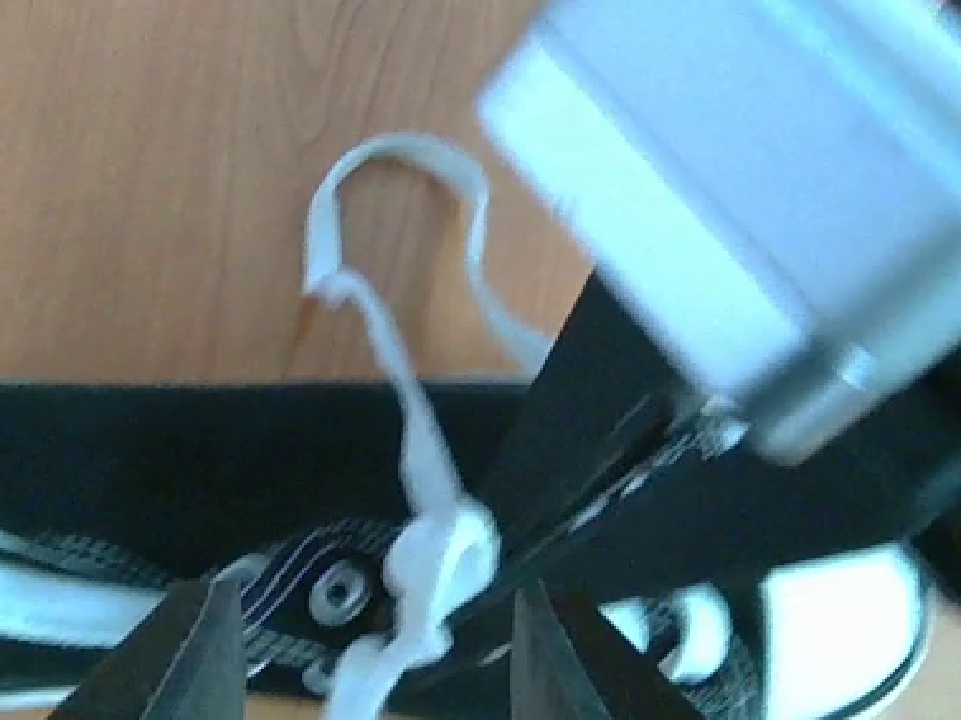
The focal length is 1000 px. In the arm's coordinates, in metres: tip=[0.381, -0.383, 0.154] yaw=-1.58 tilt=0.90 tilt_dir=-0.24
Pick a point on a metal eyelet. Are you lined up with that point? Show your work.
Metal eyelet: at (341, 594)
Where the gripper would land, going straight down: (206, 703)
Error right in the picture ~ 0.015 m
Error up in the picture ~ 0.016 m
Picture right, in the arm's axes = (cos(yaw), sin(yaw)) = (cos(-1.58), sin(-1.58)) = (-0.009, -1.000)
Picture up, in the arm's axes = (-sin(yaw), cos(yaw)) = (1.000, -0.009)
Move = error right * picture right + error up * picture up = 0.015 * (-0.009, -1.000) + 0.016 * (1.000, -0.009) = (0.016, -0.015) m
New position = tip + move = (0.381, -0.383) + (0.016, -0.015) = (0.397, -0.398) m
Length of the move = sqrt(0.016**2 + (-0.015)**2) = 0.022 m
Lined up (within 0.02 m)? 0.022 >= 0.02, so no
